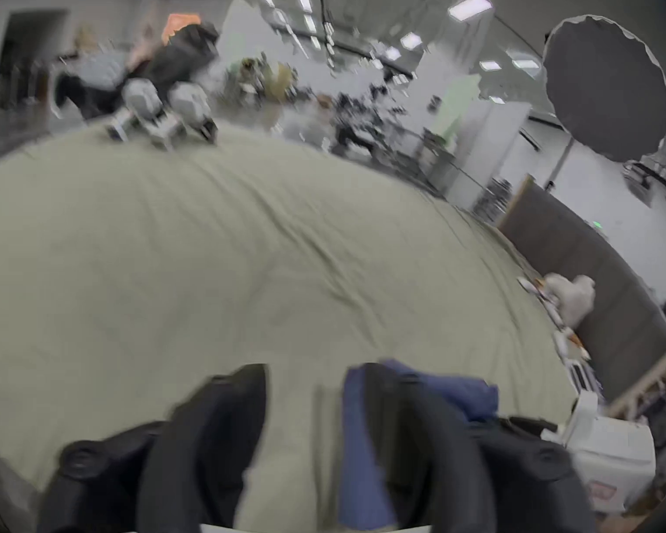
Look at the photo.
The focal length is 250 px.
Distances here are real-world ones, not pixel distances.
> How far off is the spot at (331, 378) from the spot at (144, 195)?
Roughly 362 mm.
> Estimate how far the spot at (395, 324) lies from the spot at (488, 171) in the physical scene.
Roughly 3022 mm.
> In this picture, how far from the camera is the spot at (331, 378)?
Roughly 214 mm.
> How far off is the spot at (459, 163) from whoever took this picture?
Roughly 3159 mm.
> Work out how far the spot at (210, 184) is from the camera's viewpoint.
Roughly 389 mm.
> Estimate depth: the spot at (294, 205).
Roughly 444 mm.
